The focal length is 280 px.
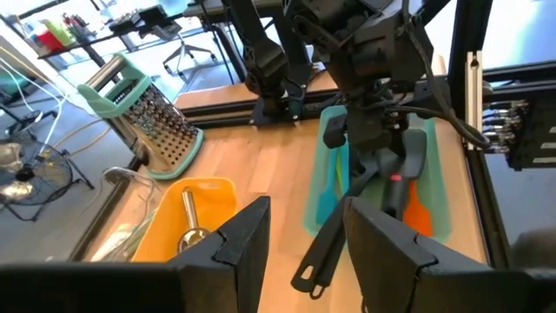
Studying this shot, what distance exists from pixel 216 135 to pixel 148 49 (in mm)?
3604

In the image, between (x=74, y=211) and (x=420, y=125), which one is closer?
(x=420, y=125)

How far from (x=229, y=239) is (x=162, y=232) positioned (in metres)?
0.463

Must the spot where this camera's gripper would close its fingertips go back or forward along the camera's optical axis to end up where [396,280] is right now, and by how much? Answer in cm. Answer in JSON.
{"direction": "back", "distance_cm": 4.2}

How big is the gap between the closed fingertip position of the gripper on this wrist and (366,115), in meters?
0.303

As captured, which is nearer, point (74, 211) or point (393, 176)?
point (393, 176)

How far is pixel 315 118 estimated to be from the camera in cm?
62.5

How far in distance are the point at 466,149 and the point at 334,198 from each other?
23.1 centimetres

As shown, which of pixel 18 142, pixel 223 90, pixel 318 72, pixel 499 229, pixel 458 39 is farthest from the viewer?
pixel 18 142

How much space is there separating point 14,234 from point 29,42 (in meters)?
1.518

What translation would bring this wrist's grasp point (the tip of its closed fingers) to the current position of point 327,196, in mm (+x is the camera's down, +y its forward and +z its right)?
(45, 366, 68)

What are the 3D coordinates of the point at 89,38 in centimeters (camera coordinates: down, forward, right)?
(-93.2, 215.1, -147.5)

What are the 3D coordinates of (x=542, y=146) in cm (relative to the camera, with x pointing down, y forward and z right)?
(-2.4, 52.8, 49.7)

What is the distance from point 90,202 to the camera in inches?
84.97

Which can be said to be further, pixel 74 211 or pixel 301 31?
pixel 74 211

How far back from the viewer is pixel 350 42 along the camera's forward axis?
1.091 feet

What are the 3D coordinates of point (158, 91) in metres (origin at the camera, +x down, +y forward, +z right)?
(-0.142, 0.588, -0.256)

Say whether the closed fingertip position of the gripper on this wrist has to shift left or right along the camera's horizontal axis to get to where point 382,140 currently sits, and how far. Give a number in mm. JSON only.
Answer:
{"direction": "right", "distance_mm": 123}

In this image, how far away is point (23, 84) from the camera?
379.3 cm

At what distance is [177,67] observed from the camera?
9.870 ft

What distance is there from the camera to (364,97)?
381 mm

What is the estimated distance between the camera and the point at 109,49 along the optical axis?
3329 millimetres

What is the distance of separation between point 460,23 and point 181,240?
54.6 cm

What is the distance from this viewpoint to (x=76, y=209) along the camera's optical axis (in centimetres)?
216.0

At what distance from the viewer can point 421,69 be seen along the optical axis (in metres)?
0.306

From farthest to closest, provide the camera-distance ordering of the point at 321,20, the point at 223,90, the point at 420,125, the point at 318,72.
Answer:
the point at 223,90 > the point at 318,72 > the point at 420,125 > the point at 321,20

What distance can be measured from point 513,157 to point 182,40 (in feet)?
10.937
